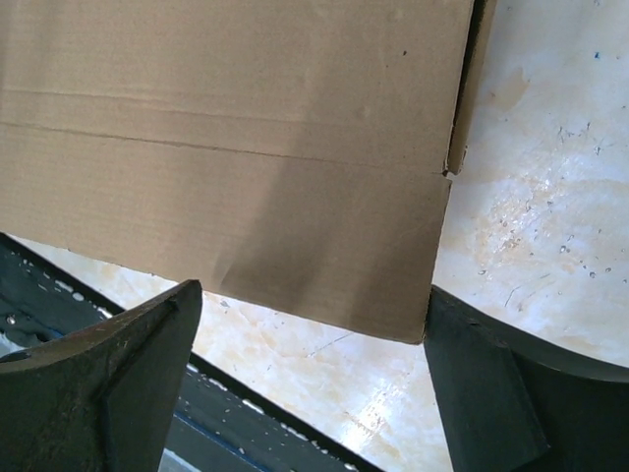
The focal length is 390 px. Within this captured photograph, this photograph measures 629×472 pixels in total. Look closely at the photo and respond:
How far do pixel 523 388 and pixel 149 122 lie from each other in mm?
161

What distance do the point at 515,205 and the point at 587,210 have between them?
3.4 cm

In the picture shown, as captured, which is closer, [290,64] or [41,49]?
[290,64]

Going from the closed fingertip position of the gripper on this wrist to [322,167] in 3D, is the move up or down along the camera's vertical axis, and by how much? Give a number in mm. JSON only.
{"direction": "up", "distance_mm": 45}

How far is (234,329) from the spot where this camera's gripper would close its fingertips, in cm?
17.3

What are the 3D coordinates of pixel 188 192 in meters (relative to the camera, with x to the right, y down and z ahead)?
(-0.052, -0.019, 0.157)

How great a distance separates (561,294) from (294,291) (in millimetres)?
162

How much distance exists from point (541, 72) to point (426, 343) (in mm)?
142

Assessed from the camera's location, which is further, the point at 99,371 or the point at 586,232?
the point at 586,232

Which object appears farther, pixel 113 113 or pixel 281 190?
pixel 113 113

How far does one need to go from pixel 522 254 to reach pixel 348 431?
191 millimetres

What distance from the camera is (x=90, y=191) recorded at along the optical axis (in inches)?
6.91

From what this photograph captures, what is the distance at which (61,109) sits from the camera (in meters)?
0.178

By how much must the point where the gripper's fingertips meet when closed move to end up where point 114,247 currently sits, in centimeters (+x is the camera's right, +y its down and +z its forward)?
(-8.7, -1.6, 2.4)

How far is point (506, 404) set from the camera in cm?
8.1

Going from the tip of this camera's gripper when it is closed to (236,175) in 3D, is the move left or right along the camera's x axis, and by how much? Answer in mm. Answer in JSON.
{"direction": "left", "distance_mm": 26}

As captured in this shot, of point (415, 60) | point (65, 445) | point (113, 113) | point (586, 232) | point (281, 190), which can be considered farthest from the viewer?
point (586, 232)

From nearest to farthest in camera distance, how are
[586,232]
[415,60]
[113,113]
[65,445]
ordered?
1. [65,445]
2. [415,60]
3. [113,113]
4. [586,232]

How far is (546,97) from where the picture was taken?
0.602 ft

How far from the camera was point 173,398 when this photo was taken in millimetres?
121

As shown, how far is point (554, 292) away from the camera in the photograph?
0.214 meters

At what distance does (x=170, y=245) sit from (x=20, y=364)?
9.8 cm

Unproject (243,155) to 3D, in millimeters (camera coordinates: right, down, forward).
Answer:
(-27, -32, 147)

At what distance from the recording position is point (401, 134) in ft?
0.414

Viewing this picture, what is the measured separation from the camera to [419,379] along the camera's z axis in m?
0.264

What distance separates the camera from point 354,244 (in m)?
0.135

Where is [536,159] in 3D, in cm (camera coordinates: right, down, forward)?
(11.3, -4.0, 19.4)
